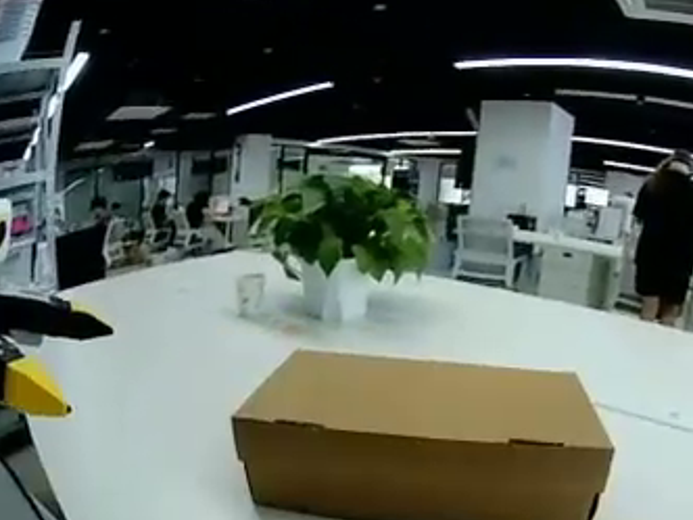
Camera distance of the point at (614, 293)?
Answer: Approx. 290 centimeters
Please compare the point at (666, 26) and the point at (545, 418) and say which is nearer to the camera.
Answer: The point at (545, 418)
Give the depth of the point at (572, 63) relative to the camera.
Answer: Approx. 365 centimeters
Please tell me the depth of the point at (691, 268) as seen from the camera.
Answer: Approx. 221 centimeters
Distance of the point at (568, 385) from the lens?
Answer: Approx. 36 centimeters
